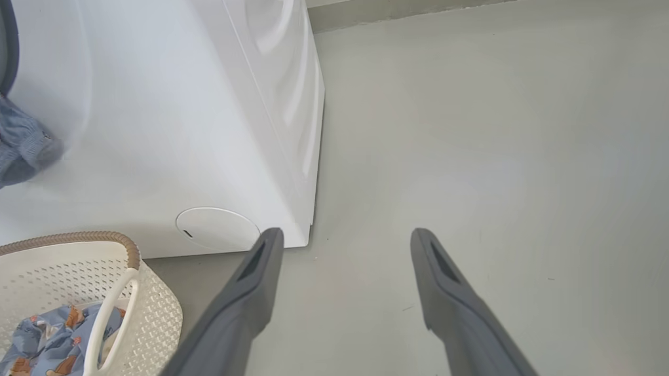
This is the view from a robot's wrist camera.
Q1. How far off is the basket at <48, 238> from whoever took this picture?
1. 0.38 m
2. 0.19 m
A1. 1

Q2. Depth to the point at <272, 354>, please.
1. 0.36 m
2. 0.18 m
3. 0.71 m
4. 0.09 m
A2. 1

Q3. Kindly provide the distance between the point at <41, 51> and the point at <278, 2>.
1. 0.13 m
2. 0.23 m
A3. 2

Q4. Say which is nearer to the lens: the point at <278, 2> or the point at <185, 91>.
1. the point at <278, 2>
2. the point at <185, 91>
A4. 2

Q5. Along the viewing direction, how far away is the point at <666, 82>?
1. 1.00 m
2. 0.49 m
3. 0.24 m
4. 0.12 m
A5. 2

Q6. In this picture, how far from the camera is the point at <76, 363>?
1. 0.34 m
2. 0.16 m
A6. 1

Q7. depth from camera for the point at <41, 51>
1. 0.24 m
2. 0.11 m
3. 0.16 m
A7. 1

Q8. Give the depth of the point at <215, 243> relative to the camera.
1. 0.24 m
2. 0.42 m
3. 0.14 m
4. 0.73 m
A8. 2

